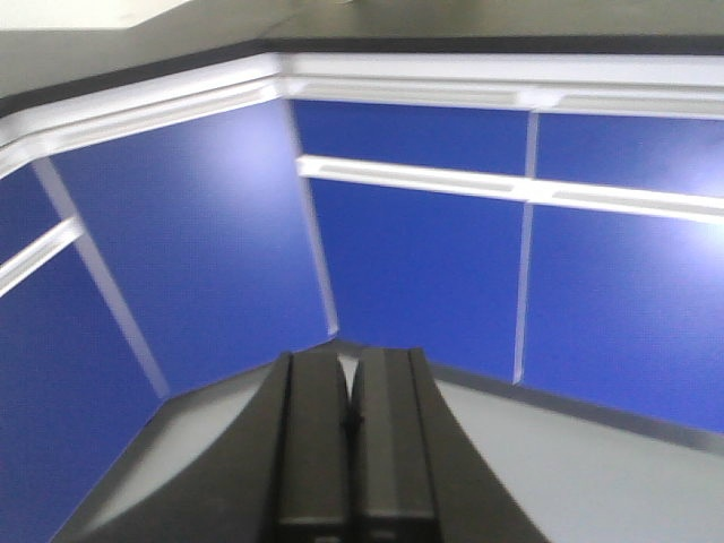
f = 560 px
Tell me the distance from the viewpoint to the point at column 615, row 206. Roughly 78.1 cm.
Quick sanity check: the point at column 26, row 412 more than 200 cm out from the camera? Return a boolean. False
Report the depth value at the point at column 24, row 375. The point at column 24, row 375 sits about 87.8 cm away.
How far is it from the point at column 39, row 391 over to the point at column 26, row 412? roughly 3.4 cm
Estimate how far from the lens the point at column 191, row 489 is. That's 7.2 cm.
